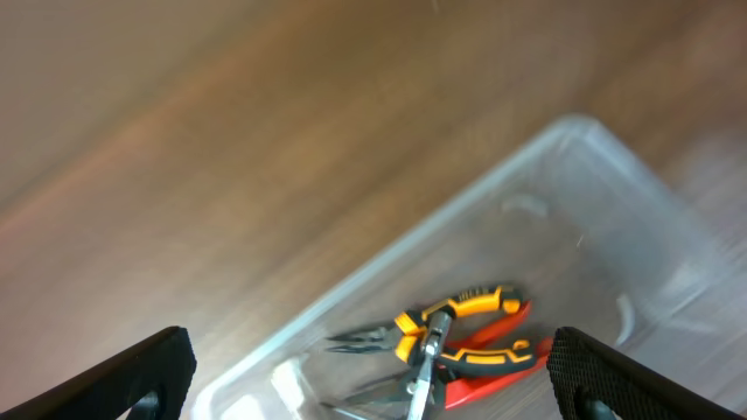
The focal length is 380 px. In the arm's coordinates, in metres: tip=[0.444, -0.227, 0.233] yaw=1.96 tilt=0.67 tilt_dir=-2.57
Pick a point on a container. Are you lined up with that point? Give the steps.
Container: pixel (569, 228)
Going straight down, the gripper lands at: (410, 305)
Offset right in the picture ≈ 0.136 m
Offset up in the picture ≈ 0.068 m
Picture right, in the arm's axes = (cos(yaw), sin(yaw)) = (cos(1.96), sin(1.96)) = (-0.379, 0.925)
Picture up, in the arm's axes = (-sin(yaw), cos(yaw)) = (-0.925, -0.379)
Move = offset right · picture right + offset up · picture up = 0.136 · (-0.379, 0.925) + 0.068 · (-0.925, -0.379) = (-0.114, 0.100) m
Target = tip + move = (0.444, -0.227) + (-0.114, 0.100) = (0.330, -0.127) m
Length of the move = √((-0.114)² + 0.100²) = 0.152 m
Lined up (within 0.02 m)? 0.152 ≥ 0.02, so no
